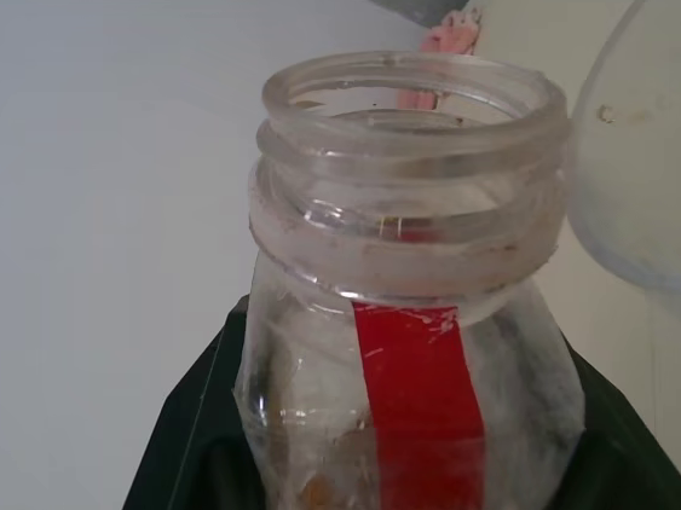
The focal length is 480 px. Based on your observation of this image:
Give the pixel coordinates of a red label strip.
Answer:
(419,412)

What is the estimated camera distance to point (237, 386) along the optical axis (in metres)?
0.067

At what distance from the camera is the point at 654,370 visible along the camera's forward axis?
243mm

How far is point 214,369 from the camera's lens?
0.229ft

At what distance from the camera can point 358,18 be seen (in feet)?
2.762

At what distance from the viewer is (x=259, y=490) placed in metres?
0.063

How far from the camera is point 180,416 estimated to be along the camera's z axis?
0.064 m

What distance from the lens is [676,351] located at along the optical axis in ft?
0.774
